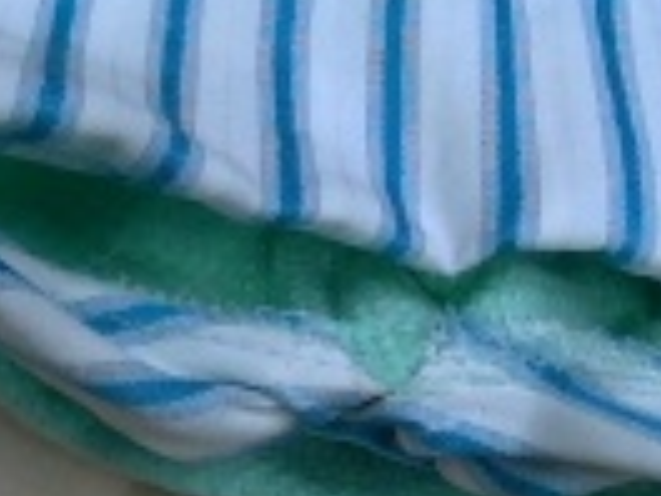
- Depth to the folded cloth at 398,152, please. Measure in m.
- ~0.130 metres
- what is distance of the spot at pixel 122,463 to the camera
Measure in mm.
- ~138 millimetres
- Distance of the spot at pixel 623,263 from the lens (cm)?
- ~12.7 centimetres
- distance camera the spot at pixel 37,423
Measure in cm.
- ~13.9 centimetres
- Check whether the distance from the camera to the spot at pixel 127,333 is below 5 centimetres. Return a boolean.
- false
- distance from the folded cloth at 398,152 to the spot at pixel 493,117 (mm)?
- ~12 millimetres
